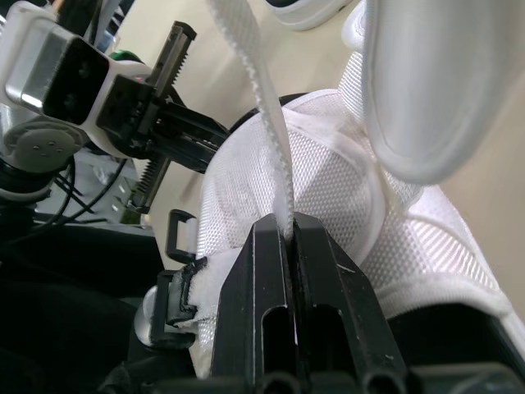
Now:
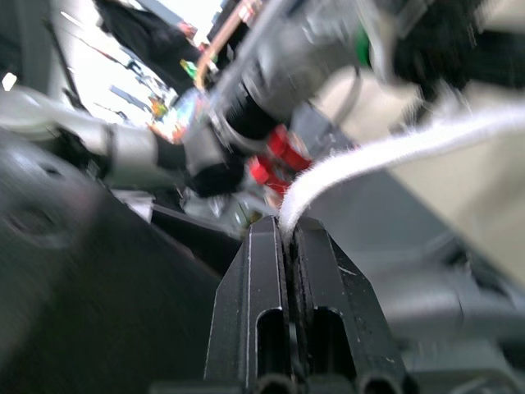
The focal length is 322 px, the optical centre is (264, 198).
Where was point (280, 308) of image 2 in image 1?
on the gripper
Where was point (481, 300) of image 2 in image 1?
hidden
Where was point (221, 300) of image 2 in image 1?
on the gripper
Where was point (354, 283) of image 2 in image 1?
on the gripper
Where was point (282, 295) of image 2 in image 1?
on the gripper
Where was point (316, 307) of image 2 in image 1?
on the gripper
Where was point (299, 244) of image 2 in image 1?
on the gripper
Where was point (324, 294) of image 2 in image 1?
on the gripper
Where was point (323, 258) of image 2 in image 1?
on the gripper
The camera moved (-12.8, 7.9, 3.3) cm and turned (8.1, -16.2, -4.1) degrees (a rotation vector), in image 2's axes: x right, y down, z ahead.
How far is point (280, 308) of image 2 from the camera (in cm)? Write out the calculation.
Match in image 1: it moves with the camera, so can't triangulate
Depth by eye ≈ 6.1 cm
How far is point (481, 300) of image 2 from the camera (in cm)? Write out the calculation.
Match in image 1: hidden, so can't triangulate
Depth by eye ≈ 36.6 cm
